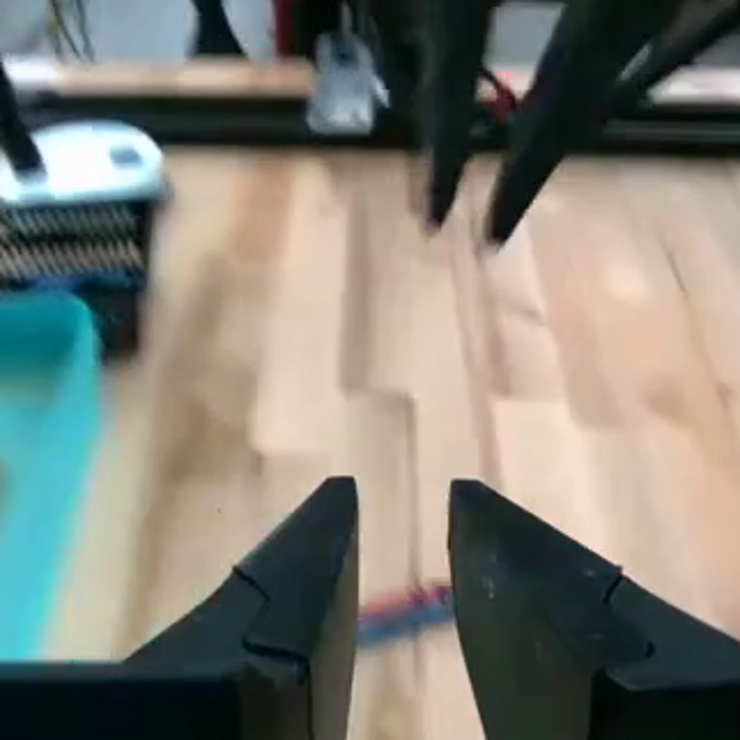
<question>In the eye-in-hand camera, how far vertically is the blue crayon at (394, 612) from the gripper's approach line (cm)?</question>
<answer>Move 15.3 centimeters down.</answer>
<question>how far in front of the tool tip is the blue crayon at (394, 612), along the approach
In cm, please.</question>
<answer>17.8 centimeters or so.</answer>
